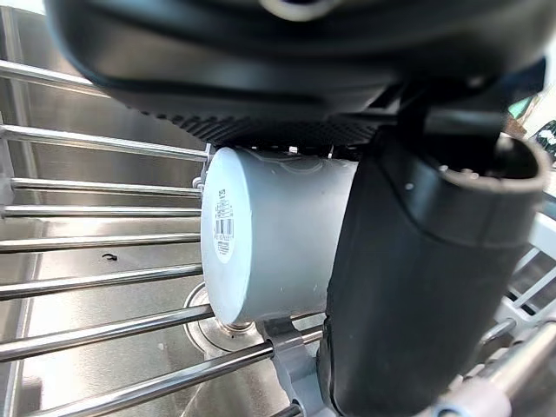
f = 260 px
Tell me the distance from the camera to the spot at (421, 194). Report lengths in inches. -> 1.8 inches.
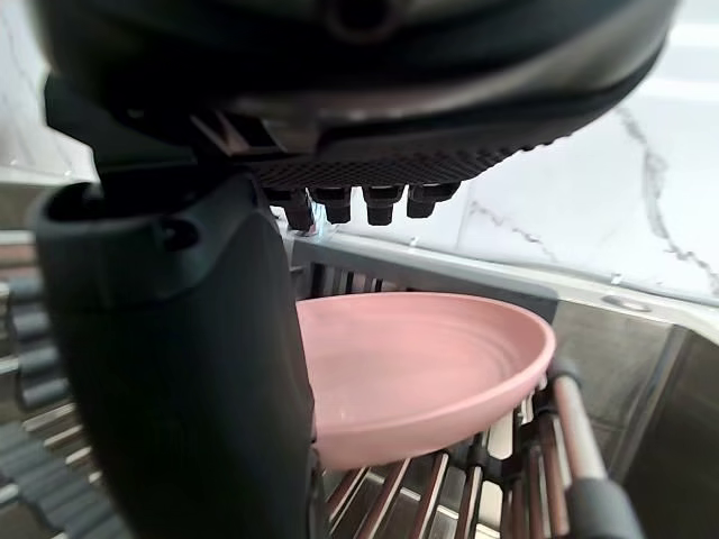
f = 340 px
Tell me the distance from the camera to the spot at (575, 336). Report lengths in inches. -> 8.8 inches.
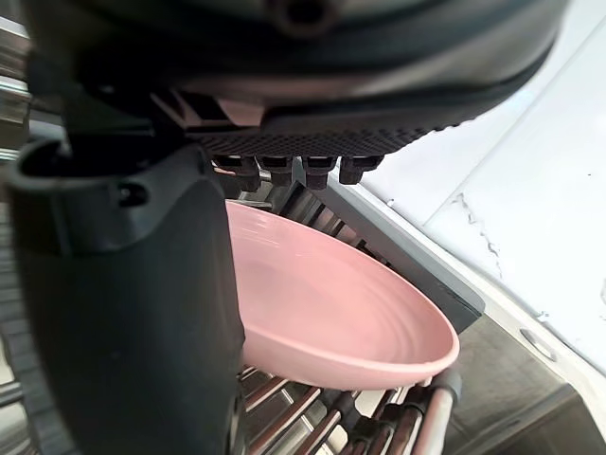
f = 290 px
Tell me the distance from the camera to the plate at (331, 302). Report lengths in inches. -> 8.3 inches.
